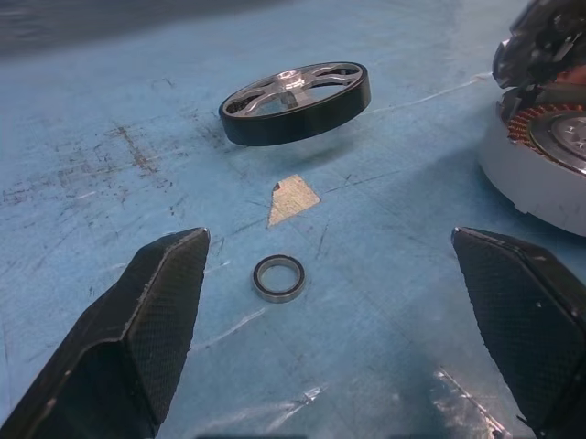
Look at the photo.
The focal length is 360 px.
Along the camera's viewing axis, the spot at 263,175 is 18.5 centimetres out.
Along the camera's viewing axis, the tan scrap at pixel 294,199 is 17.0 centimetres out.
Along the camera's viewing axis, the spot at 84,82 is 27.6 centimetres out.
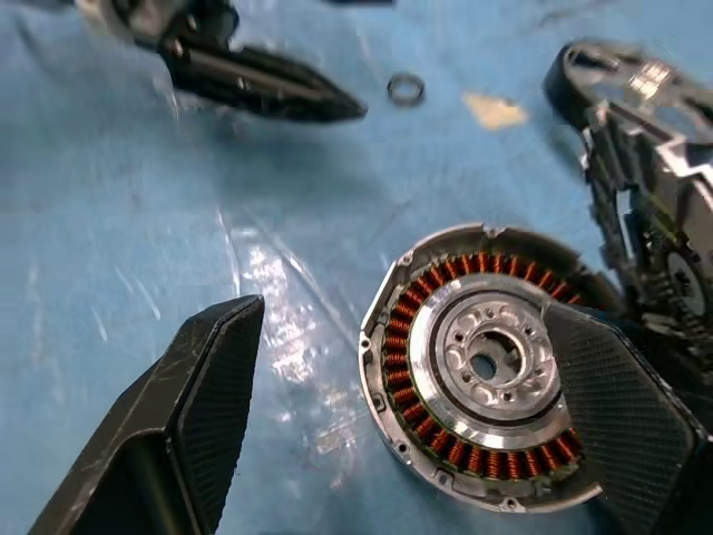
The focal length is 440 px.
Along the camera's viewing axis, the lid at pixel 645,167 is 9.0 centimetres out.
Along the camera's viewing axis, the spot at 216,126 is 22.6 centimetres out.
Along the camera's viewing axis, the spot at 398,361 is 15.1 centimetres out.
